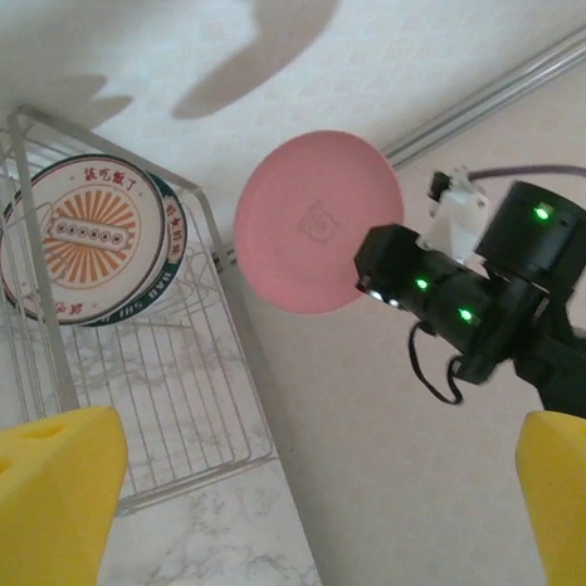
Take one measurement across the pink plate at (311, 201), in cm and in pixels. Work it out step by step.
Real size: about 18.3 cm
Opposite edges: (268, 301), (360, 139)
Size in the image = sqrt((360 - 268)^2 + (301 - 139)^2) = 186 px
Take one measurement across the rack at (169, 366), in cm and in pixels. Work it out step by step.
Real size: about 41.8 cm
Opposite edges: (73, 123), (164, 498)
Size in the image = sqrt((164 - 73)^2 + (498 - 123)^2) = 386 px
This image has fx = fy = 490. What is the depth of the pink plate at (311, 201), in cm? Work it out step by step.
Distance = focal length * real size / size in the image = 490 * 18.3 / 186 = 48.2 cm
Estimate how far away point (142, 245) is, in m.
0.480
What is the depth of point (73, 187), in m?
0.508
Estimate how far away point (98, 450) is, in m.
0.085
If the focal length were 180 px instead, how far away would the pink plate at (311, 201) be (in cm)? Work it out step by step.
Distance = focal length * real size / size in the image = 180 * 18.3 / 186 = 17.7 cm
